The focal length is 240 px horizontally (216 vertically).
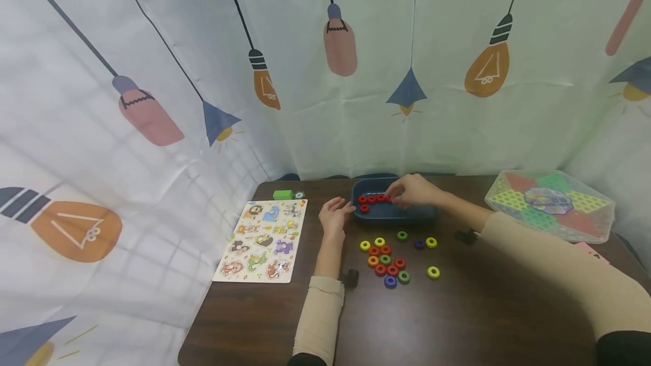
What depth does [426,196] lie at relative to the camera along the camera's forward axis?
0.52 metres

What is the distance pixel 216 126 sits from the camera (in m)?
0.65

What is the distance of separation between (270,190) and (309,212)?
20.5 cm

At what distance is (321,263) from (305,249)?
0.15 m

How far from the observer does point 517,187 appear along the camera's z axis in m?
0.70

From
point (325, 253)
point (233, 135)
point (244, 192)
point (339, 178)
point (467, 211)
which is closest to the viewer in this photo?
point (467, 211)

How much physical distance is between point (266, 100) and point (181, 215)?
0.40 metres

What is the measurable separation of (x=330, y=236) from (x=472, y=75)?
20.47 inches

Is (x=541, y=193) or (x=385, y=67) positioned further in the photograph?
(x=541, y=193)

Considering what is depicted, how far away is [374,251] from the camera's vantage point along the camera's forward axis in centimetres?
61.5

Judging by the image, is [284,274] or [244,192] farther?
[244,192]

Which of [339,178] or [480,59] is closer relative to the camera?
[480,59]

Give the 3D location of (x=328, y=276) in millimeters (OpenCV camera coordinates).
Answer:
(-15, 229, 518)

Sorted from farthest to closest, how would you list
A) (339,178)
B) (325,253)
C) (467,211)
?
(339,178) → (325,253) → (467,211)

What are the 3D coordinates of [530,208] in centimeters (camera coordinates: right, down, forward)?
(52.4, 7.6, 63.2)

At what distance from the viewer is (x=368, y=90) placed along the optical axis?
0.61 m

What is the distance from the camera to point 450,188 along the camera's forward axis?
106.4 centimetres

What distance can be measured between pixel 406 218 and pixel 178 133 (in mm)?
625

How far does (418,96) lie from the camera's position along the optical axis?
0.60 meters

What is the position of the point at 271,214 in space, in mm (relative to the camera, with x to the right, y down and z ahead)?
(-207, 115, 772)

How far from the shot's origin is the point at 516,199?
2.155 ft

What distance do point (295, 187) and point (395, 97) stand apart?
0.49m

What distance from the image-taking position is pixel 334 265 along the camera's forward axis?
53.7 centimetres
